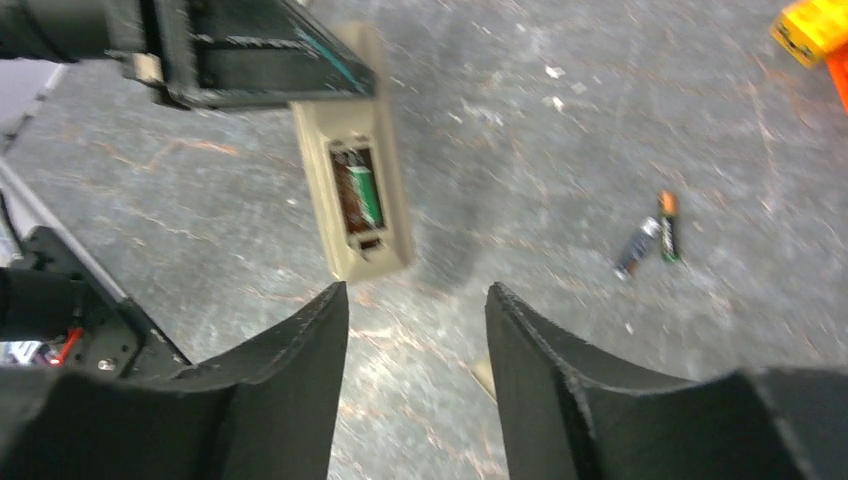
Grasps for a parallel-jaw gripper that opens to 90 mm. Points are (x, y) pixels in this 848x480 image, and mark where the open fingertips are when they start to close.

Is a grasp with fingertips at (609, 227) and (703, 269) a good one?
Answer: Yes

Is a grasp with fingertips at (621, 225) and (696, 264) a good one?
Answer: Yes

